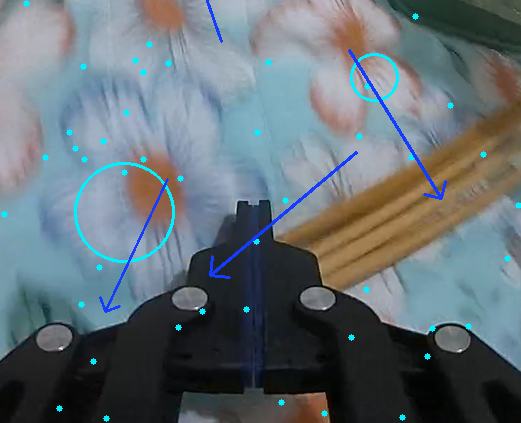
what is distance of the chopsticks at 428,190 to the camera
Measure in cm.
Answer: 15.0 cm
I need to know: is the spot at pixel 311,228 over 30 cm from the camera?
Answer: No
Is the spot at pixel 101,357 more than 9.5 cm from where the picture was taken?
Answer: No
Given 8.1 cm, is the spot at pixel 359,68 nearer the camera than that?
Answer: No
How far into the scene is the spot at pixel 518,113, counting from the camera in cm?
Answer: 19.5 cm
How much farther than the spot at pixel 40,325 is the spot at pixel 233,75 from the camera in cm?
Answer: 3.7 cm
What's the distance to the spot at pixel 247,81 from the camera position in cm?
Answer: 13.3 cm
